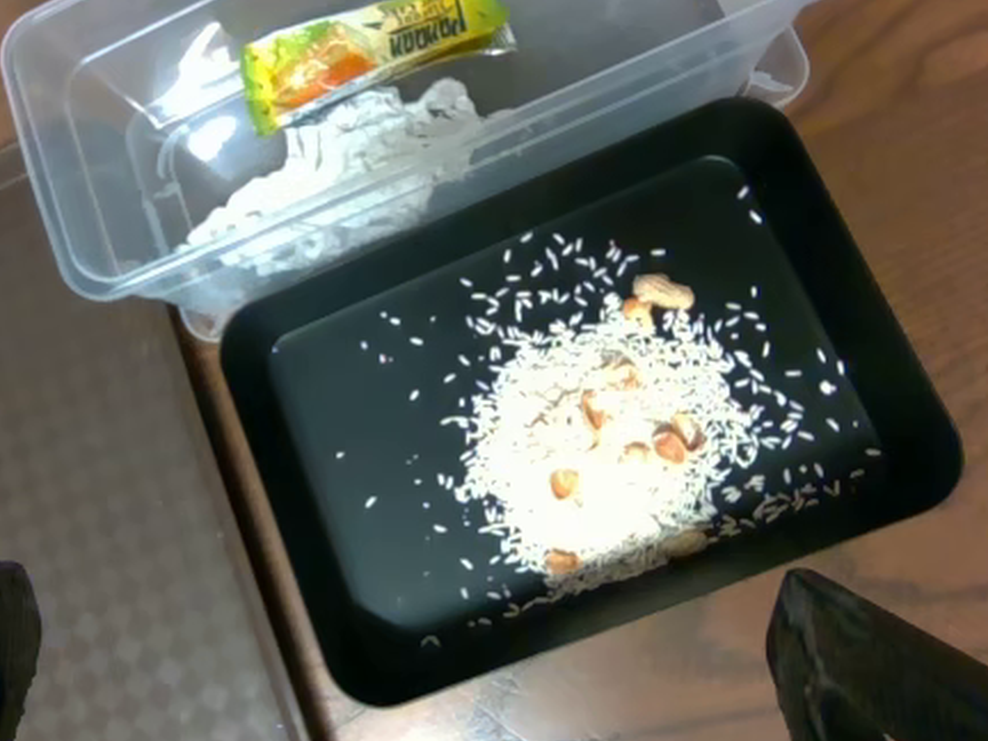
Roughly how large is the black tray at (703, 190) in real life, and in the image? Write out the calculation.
Actual span ≈ 27.5 cm
Edge pixels: (275, 512), (874, 286)
Apparent span = sqrt((874 - 275)^2 + (512 - 286)^2) = 640 px
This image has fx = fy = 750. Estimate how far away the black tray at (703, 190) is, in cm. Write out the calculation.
Distance from the camera = focal length * actual span / apparent span = 750 * 27.5 / 640 = 32.2 cm
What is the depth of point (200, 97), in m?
0.368
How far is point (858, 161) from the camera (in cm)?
34.7
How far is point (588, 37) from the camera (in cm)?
37.8
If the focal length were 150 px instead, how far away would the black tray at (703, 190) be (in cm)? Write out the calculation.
Distance from the camera = focal length * actual span / apparent span = 150 * 27.5 / 640 = 6.4 cm
